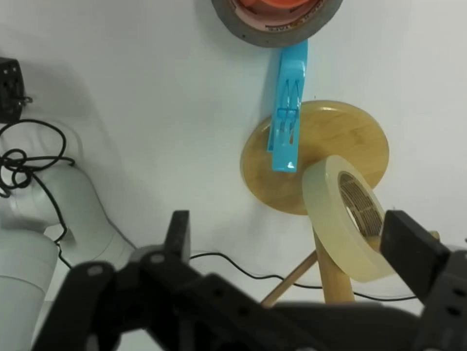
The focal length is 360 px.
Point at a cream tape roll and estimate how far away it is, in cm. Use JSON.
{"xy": [340, 200], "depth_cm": 28.4}
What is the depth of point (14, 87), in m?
0.370
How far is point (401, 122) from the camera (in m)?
0.378
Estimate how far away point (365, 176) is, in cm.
41.0
